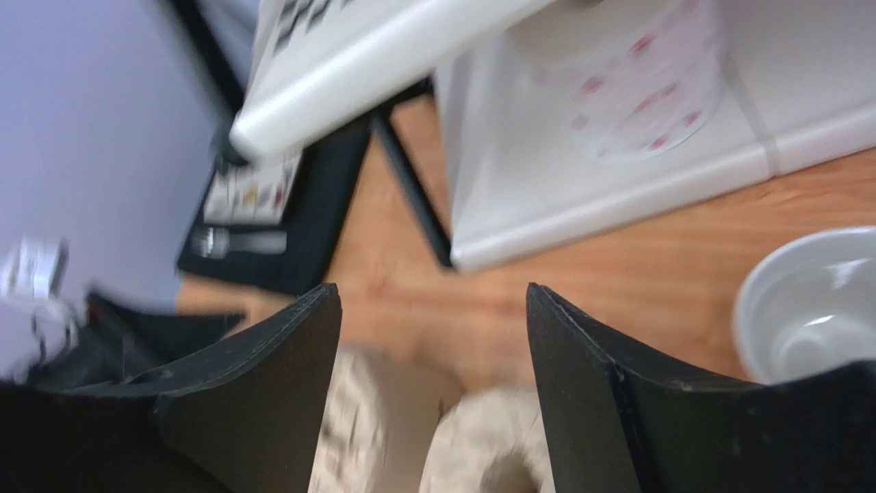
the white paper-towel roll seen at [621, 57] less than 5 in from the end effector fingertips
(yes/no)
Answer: no
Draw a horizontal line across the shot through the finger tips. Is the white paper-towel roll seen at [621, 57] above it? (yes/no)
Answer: yes
